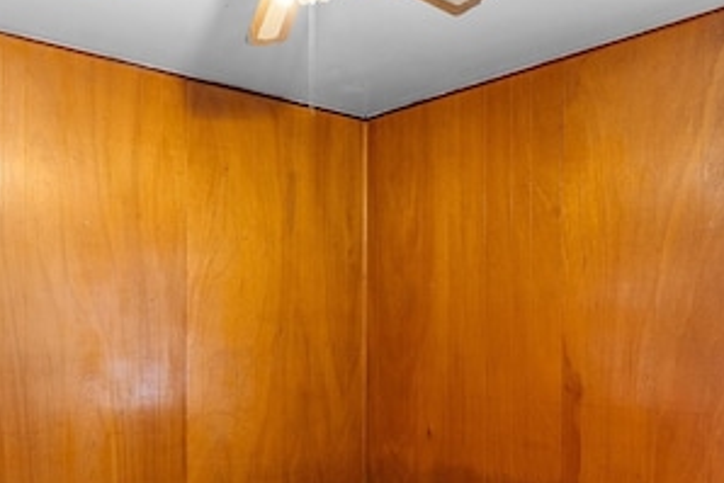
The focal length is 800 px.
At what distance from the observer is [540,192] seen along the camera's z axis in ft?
14.5

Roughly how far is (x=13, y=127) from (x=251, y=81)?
1394 mm

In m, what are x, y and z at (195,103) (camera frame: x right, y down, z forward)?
(-0.93, -0.76, 4.46)

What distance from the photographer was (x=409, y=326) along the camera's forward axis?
4959 millimetres

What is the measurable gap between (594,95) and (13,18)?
2.80 metres

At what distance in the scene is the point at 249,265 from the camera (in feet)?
15.2

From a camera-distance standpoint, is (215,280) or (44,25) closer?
(44,25)

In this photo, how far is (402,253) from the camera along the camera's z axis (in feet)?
16.6

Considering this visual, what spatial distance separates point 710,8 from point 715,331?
1392mm

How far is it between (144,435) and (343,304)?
5.32 feet

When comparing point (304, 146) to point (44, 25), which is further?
point (304, 146)

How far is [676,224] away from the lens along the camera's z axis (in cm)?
393

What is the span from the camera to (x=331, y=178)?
5.15 m

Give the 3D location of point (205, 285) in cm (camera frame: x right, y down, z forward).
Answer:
(-88, 24, 439)

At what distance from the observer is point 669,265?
393 cm

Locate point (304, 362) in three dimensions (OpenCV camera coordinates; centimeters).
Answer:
(-36, 75, 485)

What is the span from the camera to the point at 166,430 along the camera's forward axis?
4.10m

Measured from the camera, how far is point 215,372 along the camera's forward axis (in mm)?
4380

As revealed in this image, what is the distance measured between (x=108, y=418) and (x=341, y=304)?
5.76 ft

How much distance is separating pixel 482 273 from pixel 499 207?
1.21 ft

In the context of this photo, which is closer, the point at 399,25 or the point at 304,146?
the point at 399,25
